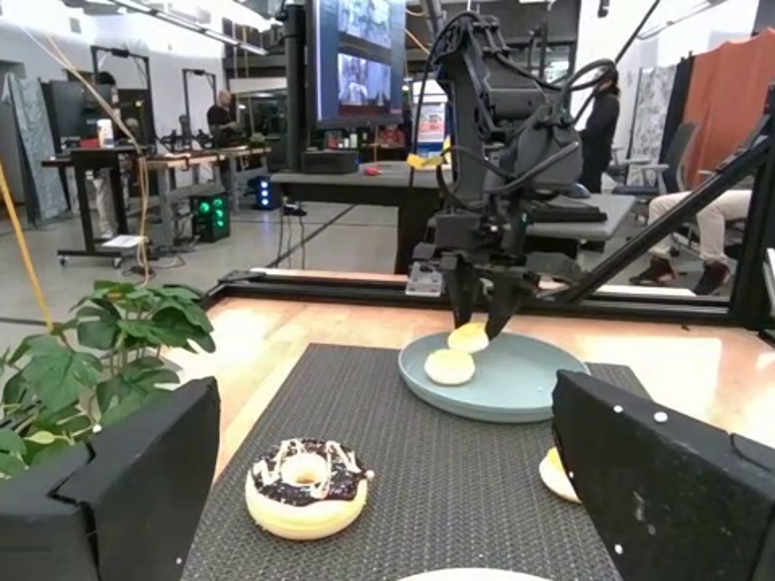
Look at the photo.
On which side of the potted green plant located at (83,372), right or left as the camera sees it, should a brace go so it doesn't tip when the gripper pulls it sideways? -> right
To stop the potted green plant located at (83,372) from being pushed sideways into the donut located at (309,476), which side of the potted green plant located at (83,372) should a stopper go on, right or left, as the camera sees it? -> right
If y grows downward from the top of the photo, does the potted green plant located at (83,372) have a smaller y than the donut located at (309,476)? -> yes
